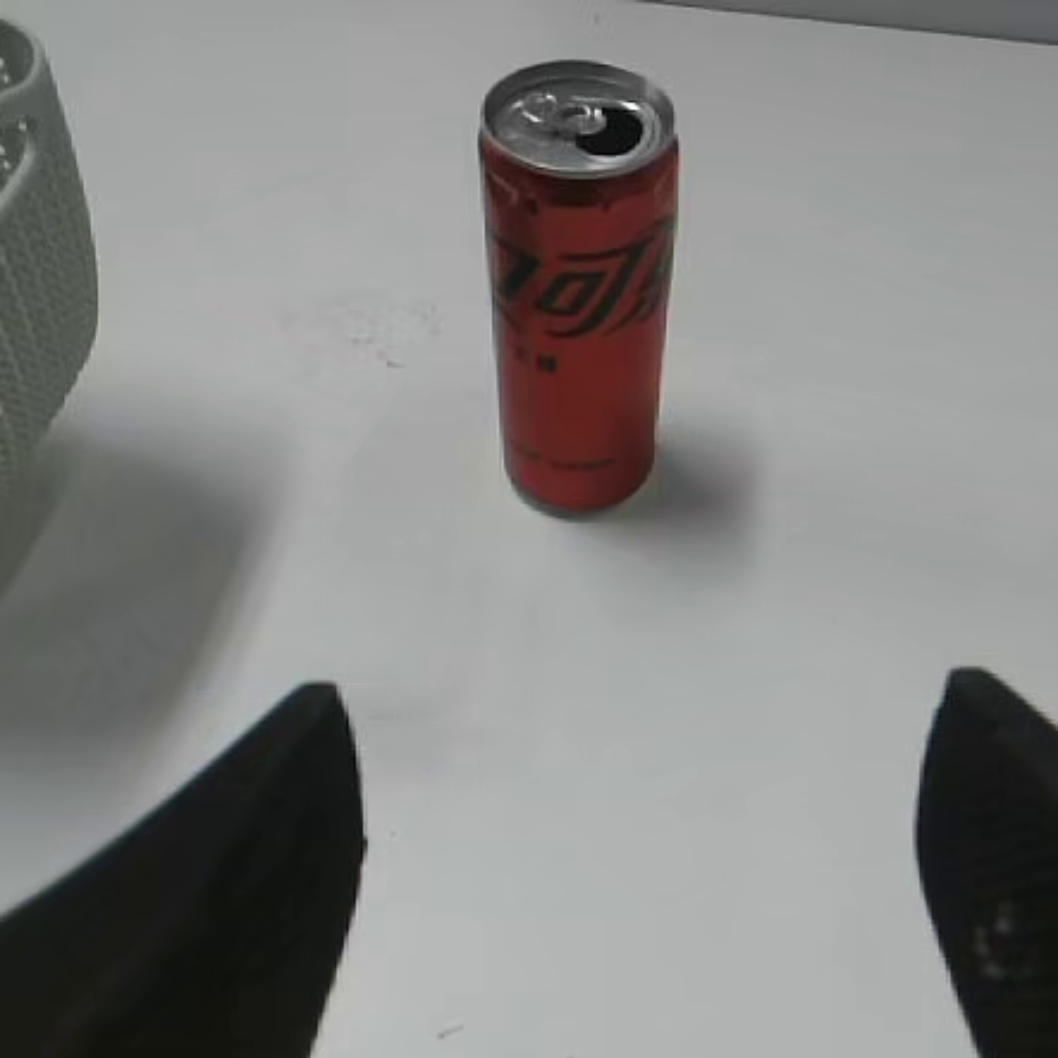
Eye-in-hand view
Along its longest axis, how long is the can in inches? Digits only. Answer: 5.7
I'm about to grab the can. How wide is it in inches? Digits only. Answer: 2.0
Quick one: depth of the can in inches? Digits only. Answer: 12.8
